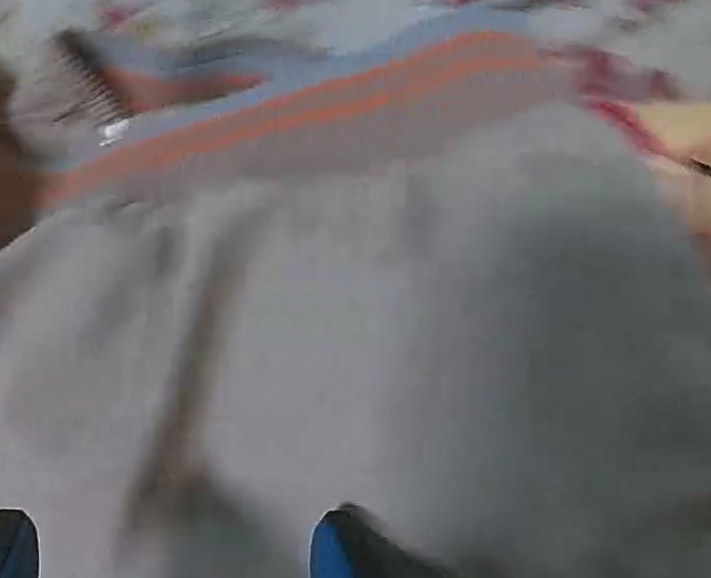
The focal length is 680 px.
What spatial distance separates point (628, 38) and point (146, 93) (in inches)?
8.09

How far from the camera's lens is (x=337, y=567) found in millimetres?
100

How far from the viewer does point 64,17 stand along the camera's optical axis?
27.2 cm

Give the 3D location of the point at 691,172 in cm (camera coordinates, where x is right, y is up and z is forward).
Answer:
(12.9, 4.5, 23.3)

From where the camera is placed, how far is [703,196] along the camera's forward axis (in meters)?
0.23

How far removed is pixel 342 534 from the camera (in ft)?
0.35

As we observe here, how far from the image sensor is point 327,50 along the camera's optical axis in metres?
0.27

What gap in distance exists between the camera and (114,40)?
27.3 cm

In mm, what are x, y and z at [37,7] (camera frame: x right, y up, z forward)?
(-137, 134, 271)

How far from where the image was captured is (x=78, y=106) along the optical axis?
0.950ft

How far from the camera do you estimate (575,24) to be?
24.8 cm

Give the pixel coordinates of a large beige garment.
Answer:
(269, 413)
